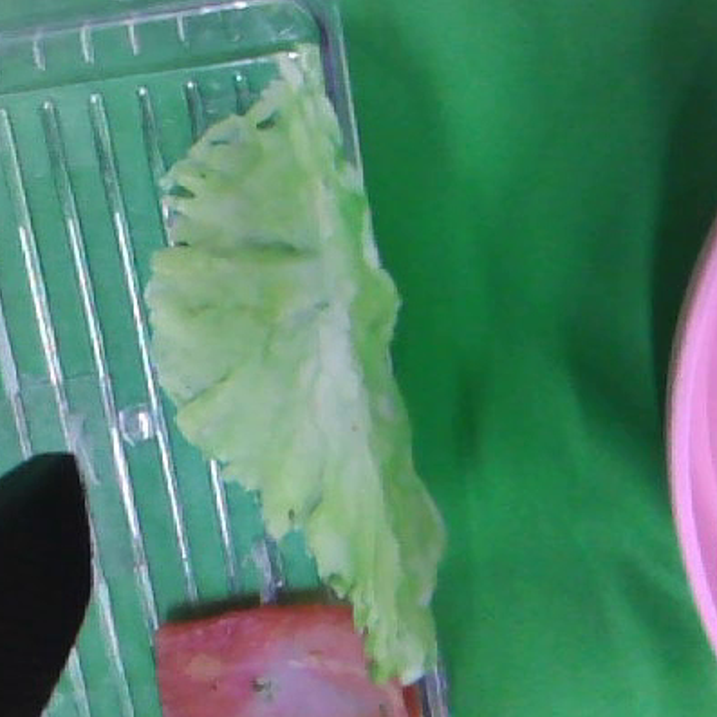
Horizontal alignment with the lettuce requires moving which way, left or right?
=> Hmm, left.
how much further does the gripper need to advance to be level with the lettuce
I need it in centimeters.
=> Around 7.6cm to go.
